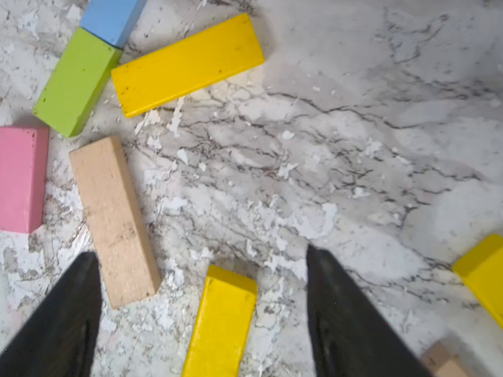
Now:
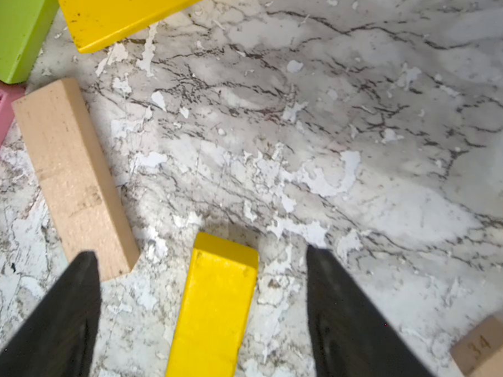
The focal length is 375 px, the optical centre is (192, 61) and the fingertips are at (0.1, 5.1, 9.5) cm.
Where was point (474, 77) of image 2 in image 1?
[421, 151]
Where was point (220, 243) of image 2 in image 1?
[226, 273]
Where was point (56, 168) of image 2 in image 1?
[101, 206]
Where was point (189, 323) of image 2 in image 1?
[201, 339]
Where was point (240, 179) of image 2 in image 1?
[244, 222]
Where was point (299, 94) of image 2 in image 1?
[290, 156]
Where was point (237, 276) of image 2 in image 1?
[240, 300]
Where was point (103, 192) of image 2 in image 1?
[137, 228]
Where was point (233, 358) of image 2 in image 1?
[235, 372]
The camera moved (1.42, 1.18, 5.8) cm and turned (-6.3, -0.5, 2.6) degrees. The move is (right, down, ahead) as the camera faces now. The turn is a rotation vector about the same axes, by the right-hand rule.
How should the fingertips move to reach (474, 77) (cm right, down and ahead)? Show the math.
In image 1: (421, 151)
Lens distortion: small
Without the rotation = (421, 151) rotated by (6.3, 0.5, -2.6) degrees = (424, 98)
Shift in x = 424 - 474 = -50 px
Pixels from centre = 424 - 192 = 232 px
Depth = (focal length * move right - pixels from centre * move ahead) / shift = (375 * 1.42 - 232 * 5.8) / (-50) = (532.5 - 1345.6) / (-50) = -813.1 / (-50) = 16.3 cm
Right of the camera = (x - centre x) * depth / focal length = (474 - 192) * 16.3 / 375 = 12.3 cm
Down from the camera = (y - centre y) * depth / focal length = (77 - 61) * 16.3 / 375 = 0.7 cm
From the fingertips = (right, down, depth) - fingertips = (12.3, 0.7, 16.3) - (0.1, 5.1, 9.5) = (12.2, -4.4, 6.8) cm
Is that point where the fingertips would close? no
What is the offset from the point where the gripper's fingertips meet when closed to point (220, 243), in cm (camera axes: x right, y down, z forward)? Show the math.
In image 1: (226, 273)
Lens distortion: small, but non-square pixels can throw off triangulation
Estimated depth ~ 17.4 cm
Right of the camera ~ 1.3 cm
Down from the camera ~ 7.9 cm
From the fingertips = (right, down, depth) - fingertips = (1.3, 7.9, 17.4) - (0.1, 5.1, 9.5) = (1.2, 2.8, 7.9) cm
Is that point where the fingertips would close? no
